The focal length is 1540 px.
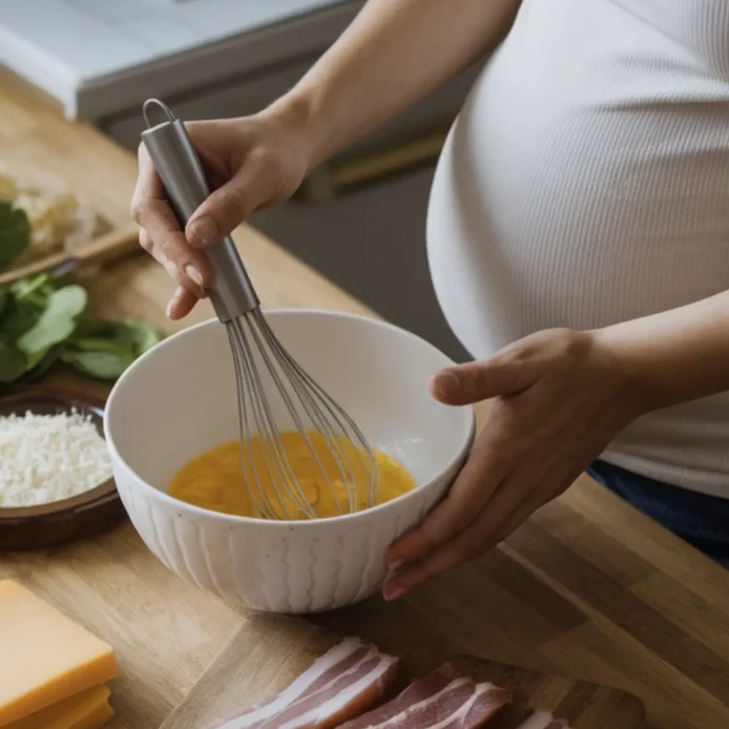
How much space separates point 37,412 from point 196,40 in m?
0.69

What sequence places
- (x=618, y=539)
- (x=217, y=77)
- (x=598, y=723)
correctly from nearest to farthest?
1. (x=598, y=723)
2. (x=618, y=539)
3. (x=217, y=77)

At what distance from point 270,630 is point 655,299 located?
0.36 meters

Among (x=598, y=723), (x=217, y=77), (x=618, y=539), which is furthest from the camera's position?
(x=217, y=77)

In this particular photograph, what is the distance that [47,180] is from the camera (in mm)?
1534

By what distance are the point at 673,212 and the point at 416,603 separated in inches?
12.9

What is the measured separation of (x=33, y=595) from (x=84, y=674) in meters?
0.10

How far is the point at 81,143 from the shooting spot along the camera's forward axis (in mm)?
1659

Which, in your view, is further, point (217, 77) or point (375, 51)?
point (217, 77)

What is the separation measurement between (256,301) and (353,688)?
263 mm

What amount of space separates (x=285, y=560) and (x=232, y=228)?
0.23 meters

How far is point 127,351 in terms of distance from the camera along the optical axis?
4.29 feet

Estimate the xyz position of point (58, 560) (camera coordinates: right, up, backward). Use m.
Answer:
(-0.22, -0.14, -1.11)

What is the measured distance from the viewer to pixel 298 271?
1437 millimetres

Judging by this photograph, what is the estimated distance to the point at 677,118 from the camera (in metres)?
1.08

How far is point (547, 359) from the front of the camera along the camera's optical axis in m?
0.96

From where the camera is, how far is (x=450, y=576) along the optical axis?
111 cm

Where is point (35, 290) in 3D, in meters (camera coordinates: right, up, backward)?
(-0.29, 0.06, -1.34)

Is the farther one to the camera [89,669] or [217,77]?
[217,77]

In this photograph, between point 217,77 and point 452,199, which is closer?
point 452,199

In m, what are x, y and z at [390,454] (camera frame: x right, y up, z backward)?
(0.02, -0.07, -1.18)

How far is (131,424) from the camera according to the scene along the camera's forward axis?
1.10 m

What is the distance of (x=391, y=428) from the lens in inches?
46.5
